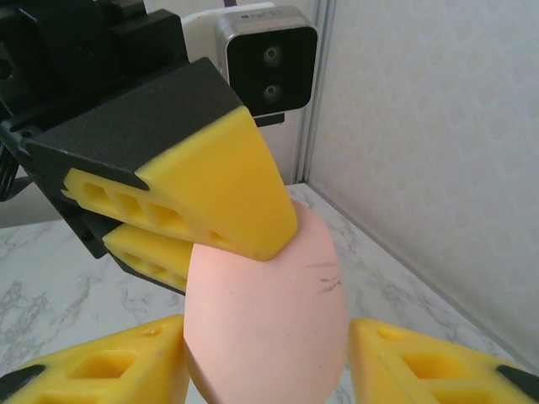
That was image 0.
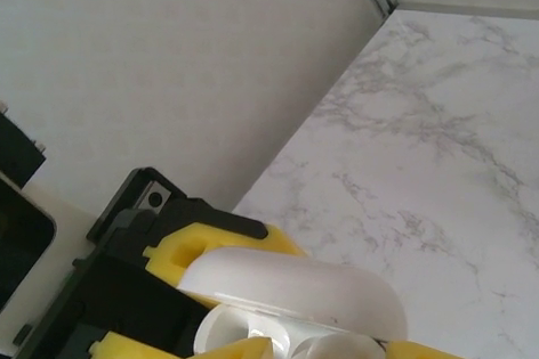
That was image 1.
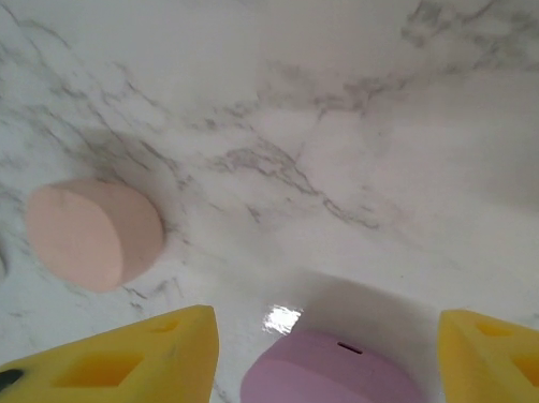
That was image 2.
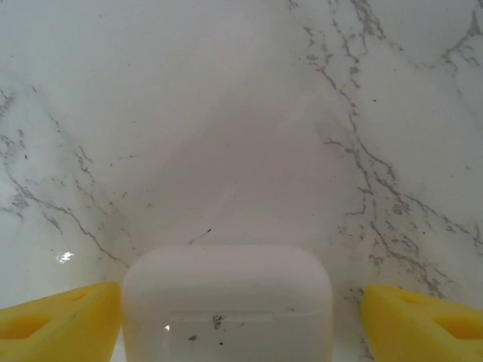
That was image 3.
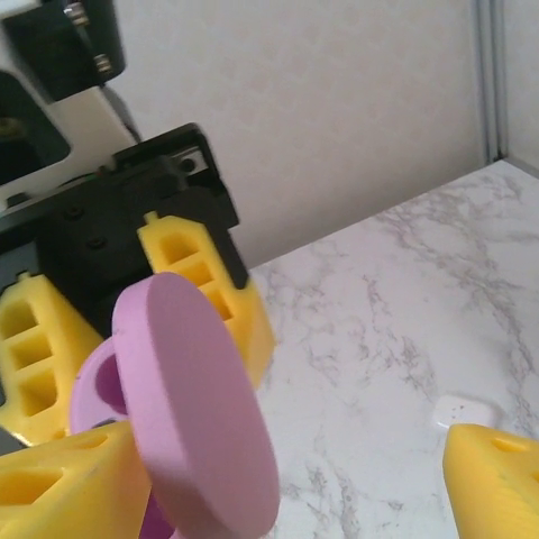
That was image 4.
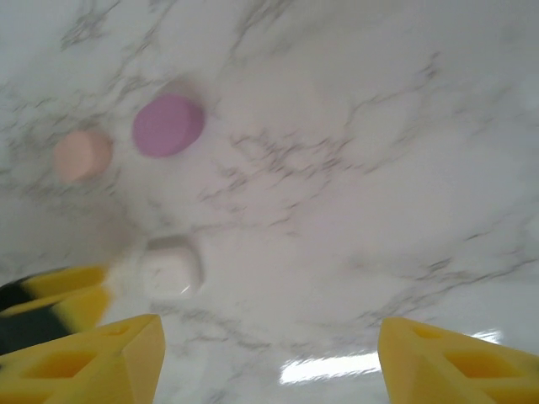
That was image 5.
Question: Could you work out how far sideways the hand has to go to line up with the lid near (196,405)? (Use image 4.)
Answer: 19 mm left

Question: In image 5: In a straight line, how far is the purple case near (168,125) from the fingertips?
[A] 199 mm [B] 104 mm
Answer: A

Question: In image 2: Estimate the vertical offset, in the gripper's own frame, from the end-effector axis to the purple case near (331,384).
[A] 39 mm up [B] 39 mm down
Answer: B

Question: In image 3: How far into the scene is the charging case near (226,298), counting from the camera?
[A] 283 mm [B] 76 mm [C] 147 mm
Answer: B

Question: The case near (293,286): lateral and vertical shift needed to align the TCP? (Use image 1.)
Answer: 8 mm left and 9 mm up

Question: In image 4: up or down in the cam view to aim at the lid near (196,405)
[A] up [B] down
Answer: A

